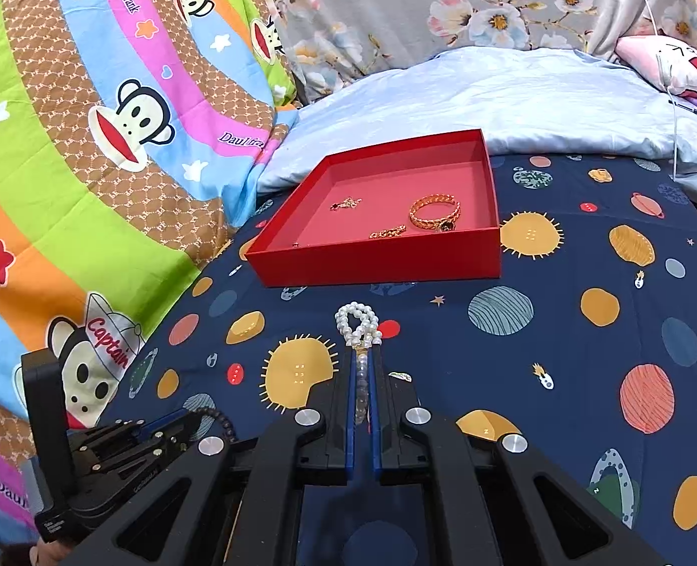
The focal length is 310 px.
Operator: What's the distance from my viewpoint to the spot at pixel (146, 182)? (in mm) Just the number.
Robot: 450
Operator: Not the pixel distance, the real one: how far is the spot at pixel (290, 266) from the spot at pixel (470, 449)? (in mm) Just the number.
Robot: 253
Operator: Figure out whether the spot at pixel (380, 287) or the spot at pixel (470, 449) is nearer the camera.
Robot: spot at pixel (470, 449)
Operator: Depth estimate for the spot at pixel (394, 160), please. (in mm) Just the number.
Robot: 426
